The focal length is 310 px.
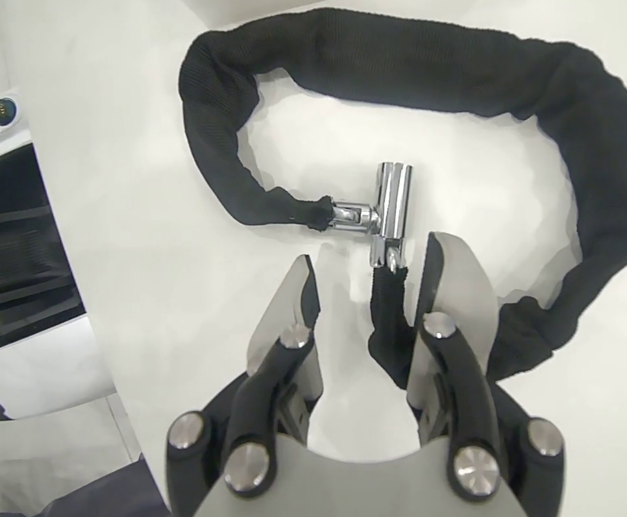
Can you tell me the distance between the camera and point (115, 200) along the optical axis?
178 millimetres

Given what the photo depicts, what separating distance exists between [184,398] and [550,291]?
0.672ft

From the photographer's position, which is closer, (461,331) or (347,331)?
(461,331)

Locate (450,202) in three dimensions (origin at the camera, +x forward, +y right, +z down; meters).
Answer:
(0.145, 0.069, -0.028)

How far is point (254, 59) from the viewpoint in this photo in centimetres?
14.1

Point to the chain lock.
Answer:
(425, 64)

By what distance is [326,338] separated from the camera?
0.532 ft

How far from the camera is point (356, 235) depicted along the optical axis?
155 millimetres

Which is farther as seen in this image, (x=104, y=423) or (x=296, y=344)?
(x=104, y=423)

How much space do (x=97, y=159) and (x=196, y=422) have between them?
16.9cm

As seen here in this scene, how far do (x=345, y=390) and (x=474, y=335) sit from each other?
0.321 feet

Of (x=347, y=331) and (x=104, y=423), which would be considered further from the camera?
(x=104, y=423)

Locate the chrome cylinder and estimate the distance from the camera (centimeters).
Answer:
(394, 201), 13.5 centimeters

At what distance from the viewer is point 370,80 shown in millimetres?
139

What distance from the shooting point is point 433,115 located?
0.14 meters

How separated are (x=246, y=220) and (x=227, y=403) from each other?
0.09 meters

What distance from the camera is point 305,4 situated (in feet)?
0.51

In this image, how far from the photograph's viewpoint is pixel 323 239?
0.521 ft

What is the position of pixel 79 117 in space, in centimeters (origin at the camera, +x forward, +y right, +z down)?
(18.0, -13.2, -8.0)
